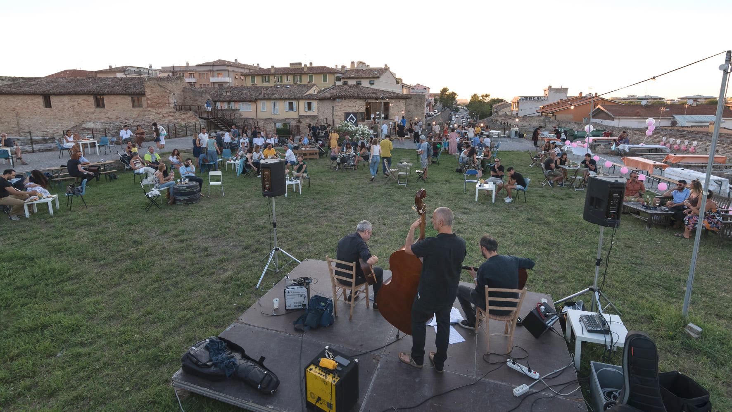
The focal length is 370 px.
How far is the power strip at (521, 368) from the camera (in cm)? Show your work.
Opposite edges: (506, 361), (539, 377)
Real size: about 37.9 cm
Apparent size = sqrt((539 - 506)^2 + (377 - 361)^2) = 37 px
Distance = focal length * real size / apparent size = 370 * 37.9 / 37 = 379.0 cm
